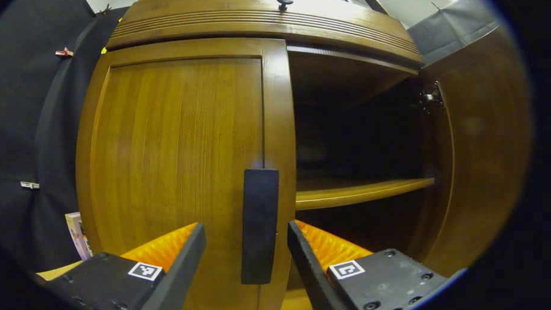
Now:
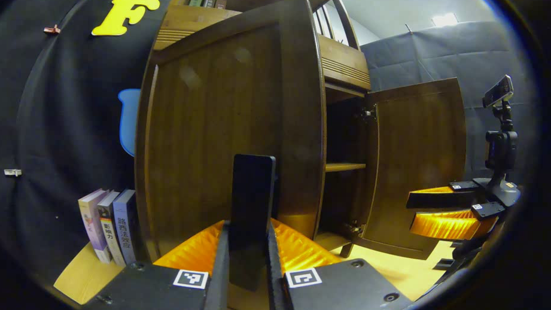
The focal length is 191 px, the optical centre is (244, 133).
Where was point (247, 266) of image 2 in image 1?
moved
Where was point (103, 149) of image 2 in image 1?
hidden
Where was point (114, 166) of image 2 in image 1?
hidden
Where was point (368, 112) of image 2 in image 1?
[429, 96]
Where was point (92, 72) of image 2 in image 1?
hidden
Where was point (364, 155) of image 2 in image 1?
[433, 164]
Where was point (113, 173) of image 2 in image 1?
hidden
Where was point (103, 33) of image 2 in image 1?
hidden
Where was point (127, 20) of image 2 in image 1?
hidden
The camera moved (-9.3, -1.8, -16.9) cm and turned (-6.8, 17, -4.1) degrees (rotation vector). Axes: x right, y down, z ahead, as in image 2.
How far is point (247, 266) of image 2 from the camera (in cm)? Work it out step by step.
Same point in image 1: it moved, so can't triangulate
Depth ≈ 10.4 cm
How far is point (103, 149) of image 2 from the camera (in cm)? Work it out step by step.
Same point in image 1: hidden, so can't triangulate
Depth ≈ 59.0 cm
